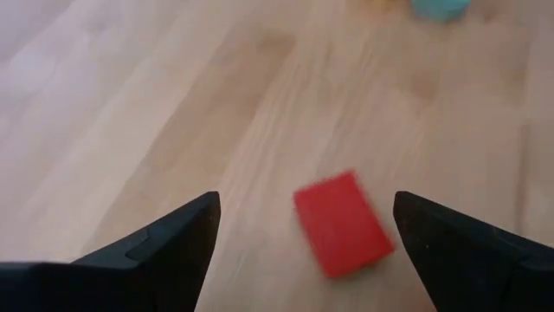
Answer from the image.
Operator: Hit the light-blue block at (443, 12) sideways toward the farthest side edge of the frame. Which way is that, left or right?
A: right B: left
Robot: B
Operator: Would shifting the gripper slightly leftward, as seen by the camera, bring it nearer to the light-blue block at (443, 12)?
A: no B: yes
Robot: A
